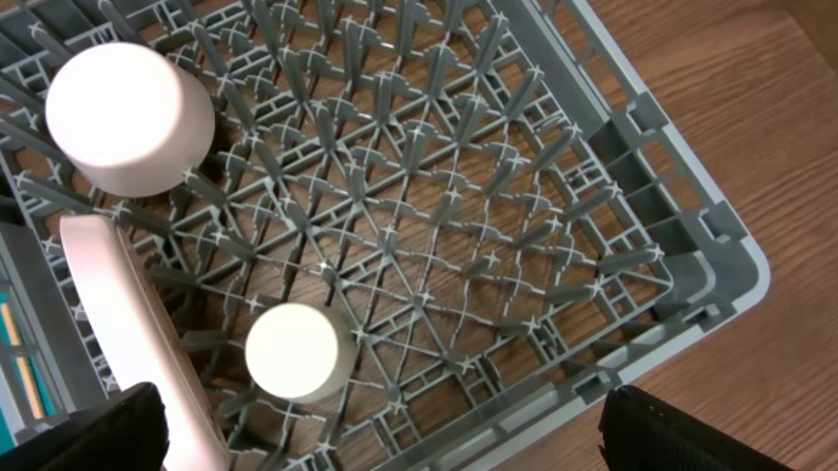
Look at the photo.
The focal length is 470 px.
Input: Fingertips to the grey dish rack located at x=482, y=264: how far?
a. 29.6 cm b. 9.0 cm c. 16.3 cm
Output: a
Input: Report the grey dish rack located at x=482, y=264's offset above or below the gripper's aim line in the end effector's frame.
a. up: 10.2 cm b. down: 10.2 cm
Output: b
